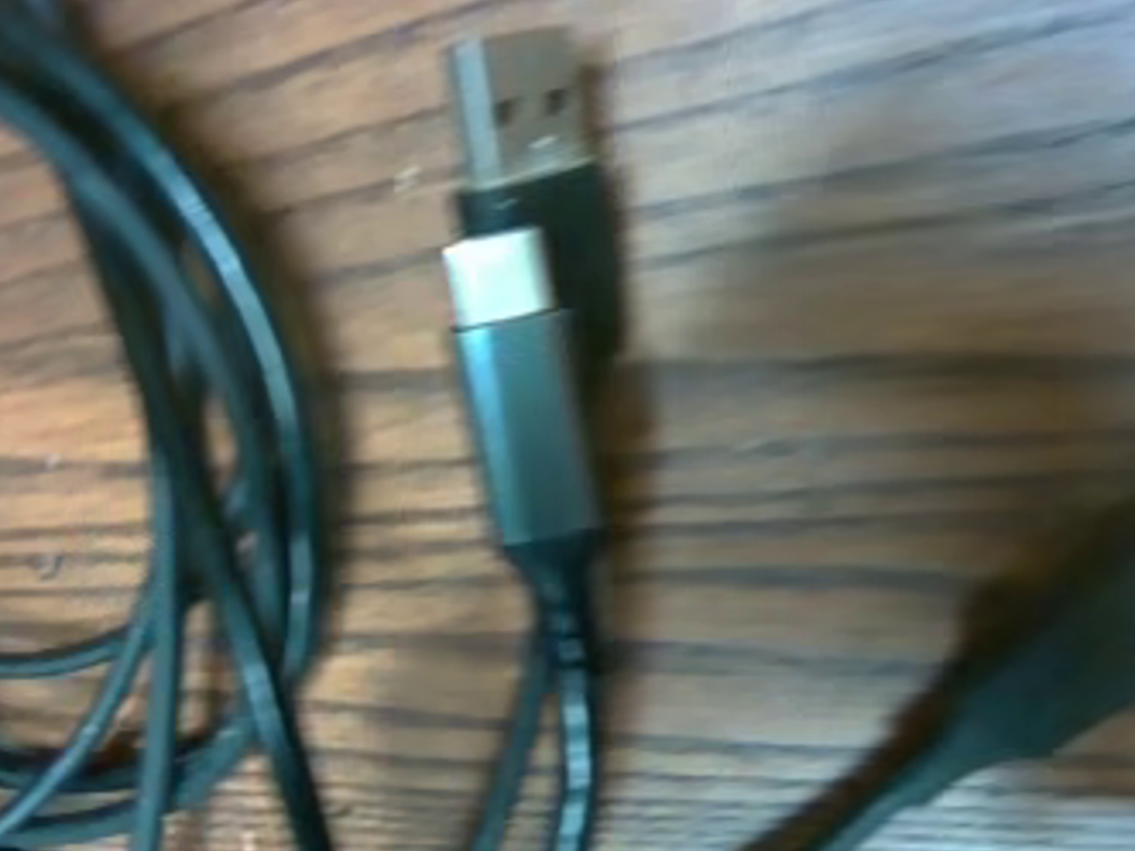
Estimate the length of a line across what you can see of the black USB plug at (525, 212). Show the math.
Real size ~ 1.6 cm
Edge pixels: (461, 223), (613, 197)
Size in pixels = sqrt((613 - 461)**2 + (223 - 197)**2) = 154 px
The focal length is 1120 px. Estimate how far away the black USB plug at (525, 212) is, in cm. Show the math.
Distance = focal length * real size / size in pixels = 1120 * 1.6 / 154 = 11.6 cm
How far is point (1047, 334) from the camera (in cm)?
10.4
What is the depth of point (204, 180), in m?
0.13
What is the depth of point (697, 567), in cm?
12.0
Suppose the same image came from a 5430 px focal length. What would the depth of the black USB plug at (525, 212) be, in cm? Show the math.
Distance = focal length * real size / size in pixels = 5430 * 1.6 / 154 = 56.4 cm
